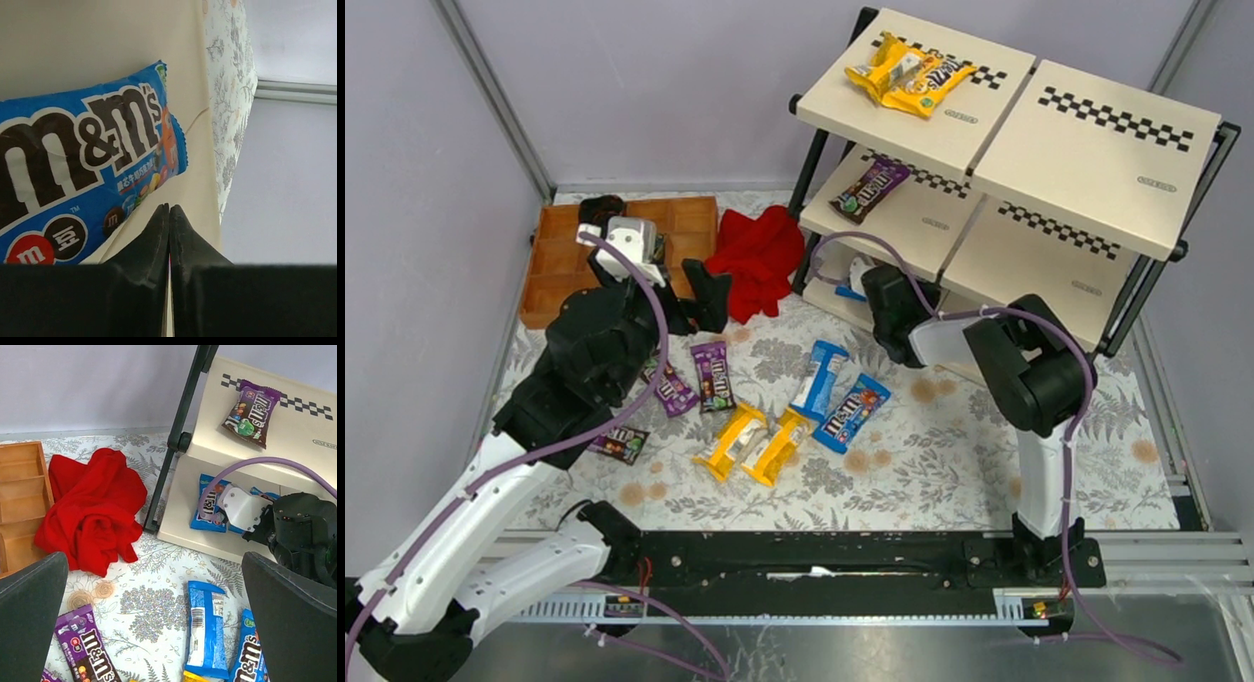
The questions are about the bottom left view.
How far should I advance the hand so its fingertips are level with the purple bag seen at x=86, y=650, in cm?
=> roughly 4.0 centimeters
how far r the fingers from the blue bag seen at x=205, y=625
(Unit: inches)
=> roughly 13.5 inches
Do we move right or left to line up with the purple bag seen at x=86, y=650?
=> left
